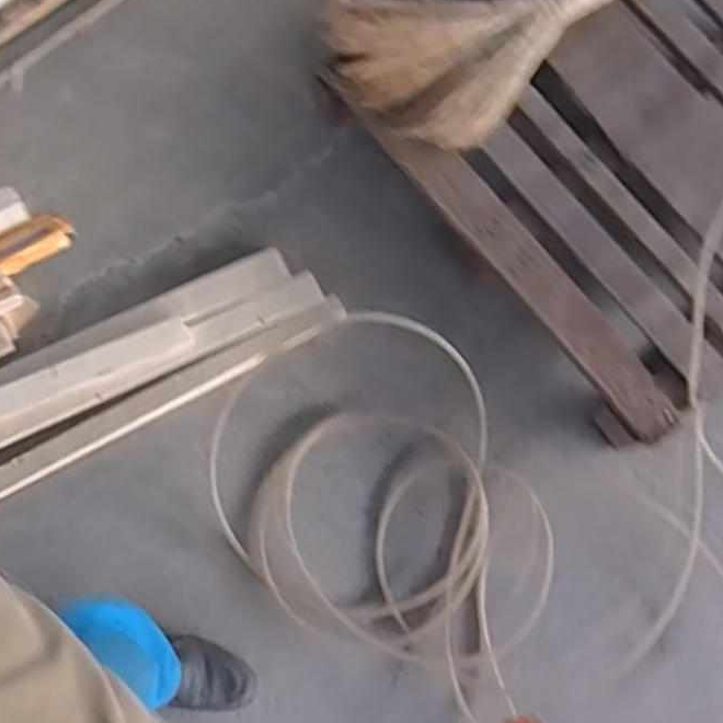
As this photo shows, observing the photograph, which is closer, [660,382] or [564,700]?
[564,700]

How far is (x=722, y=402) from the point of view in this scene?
56.47 inches

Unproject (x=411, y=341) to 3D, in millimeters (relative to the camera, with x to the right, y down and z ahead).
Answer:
(85, -35, 1367)

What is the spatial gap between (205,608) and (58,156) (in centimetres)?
87.6

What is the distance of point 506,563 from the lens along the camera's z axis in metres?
1.273

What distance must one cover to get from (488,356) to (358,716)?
2.133 ft

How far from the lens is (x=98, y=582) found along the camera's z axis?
124.0cm

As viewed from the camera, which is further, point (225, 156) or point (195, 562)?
point (225, 156)

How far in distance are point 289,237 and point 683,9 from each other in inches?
34.15

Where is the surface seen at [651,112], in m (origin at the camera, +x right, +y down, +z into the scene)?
(0.530, -0.457, 1.480)

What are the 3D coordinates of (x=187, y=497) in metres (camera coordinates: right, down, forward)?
(-0.290, 0.227, 1.286)

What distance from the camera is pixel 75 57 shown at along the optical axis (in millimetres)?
1504

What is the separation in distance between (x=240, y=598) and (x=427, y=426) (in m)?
0.425

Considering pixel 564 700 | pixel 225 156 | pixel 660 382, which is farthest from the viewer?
pixel 225 156

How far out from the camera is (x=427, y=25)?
1430 millimetres

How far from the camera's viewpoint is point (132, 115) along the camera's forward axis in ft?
4.874

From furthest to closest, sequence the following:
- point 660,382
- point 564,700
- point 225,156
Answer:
point 225,156
point 660,382
point 564,700

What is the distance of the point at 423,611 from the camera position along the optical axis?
4.128 ft

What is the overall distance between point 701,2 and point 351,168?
2.426 feet

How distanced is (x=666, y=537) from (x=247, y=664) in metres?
0.683

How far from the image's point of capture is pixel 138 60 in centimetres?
150.9

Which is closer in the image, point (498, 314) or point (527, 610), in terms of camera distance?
point (527, 610)

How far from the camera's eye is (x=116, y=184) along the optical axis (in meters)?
1.452
